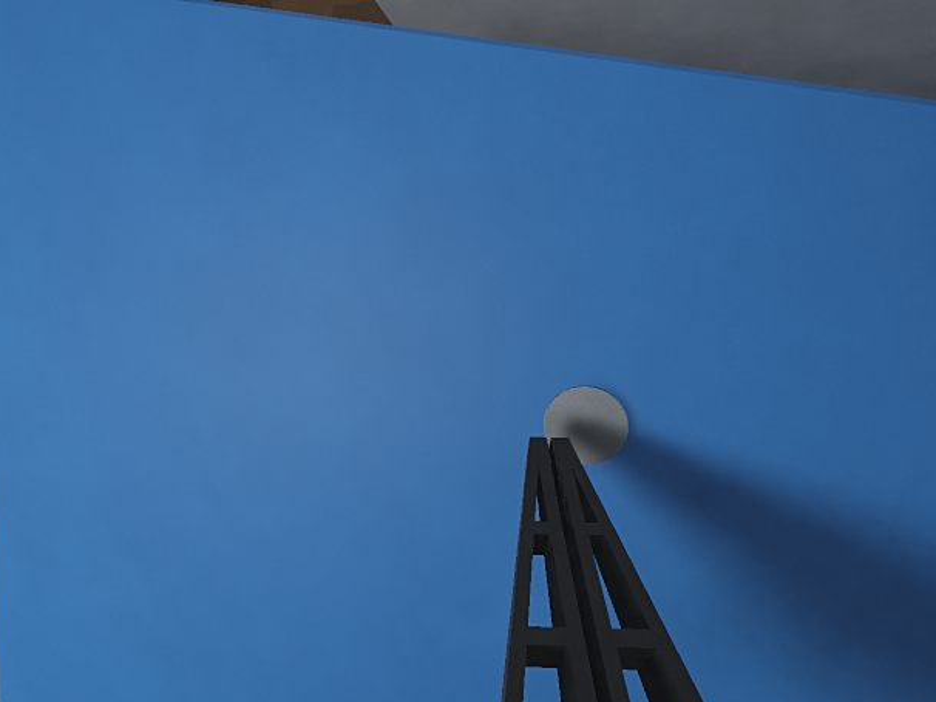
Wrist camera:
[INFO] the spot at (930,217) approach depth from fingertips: 2.3 centimetres
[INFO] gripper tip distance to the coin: 1.6 centimetres
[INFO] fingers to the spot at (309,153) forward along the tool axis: 6.7 centimetres
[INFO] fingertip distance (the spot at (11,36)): 23.0 centimetres
